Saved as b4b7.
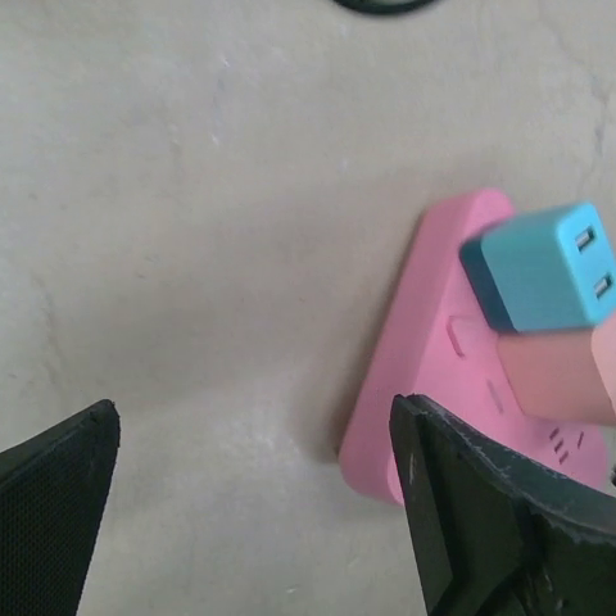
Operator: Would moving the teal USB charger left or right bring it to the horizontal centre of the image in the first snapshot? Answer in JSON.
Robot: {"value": "left"}
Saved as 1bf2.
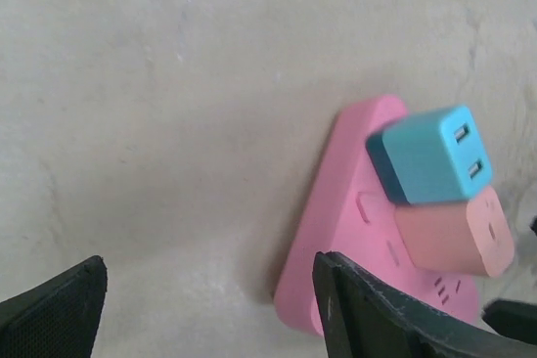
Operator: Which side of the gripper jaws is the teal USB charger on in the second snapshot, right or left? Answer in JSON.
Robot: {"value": "right"}
